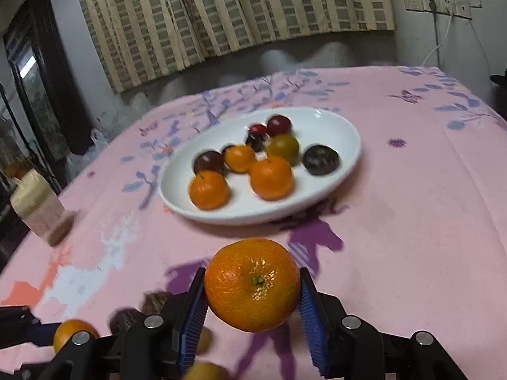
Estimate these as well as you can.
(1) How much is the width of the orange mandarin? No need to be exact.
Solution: 4 cm
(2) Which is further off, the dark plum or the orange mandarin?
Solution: the dark plum
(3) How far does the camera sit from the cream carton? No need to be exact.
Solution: 29 cm
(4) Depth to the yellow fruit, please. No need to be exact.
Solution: 13 cm
